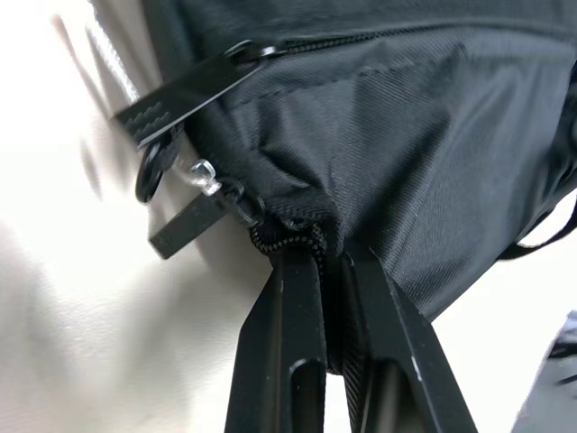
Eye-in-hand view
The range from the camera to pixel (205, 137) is 8.4 centimeters.
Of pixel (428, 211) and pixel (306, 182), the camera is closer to pixel (306, 182).
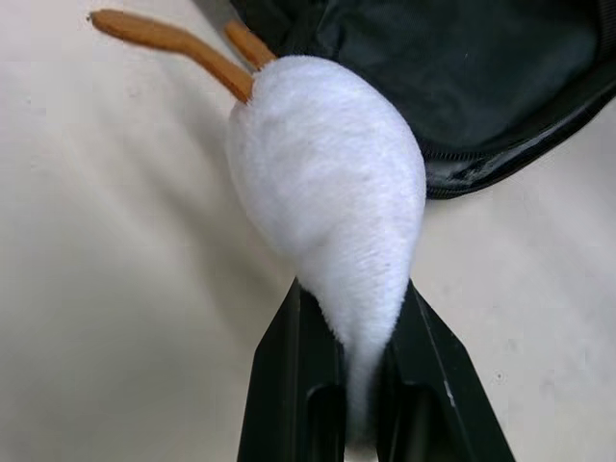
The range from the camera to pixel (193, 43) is 7.5 centimeters.
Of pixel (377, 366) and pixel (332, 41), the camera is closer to pixel (377, 366).
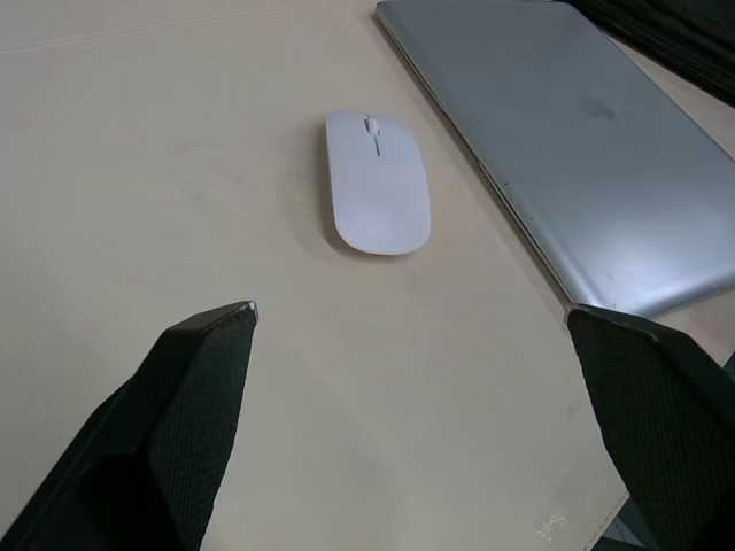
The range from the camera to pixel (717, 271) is 26.2 centimeters.
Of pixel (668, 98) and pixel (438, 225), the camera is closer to pixel (438, 225).
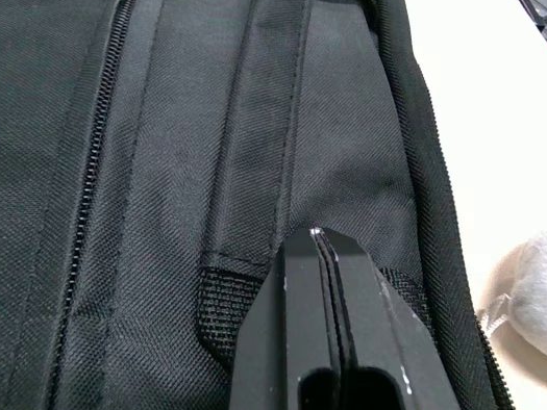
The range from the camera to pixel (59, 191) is 9.3 centimeters.
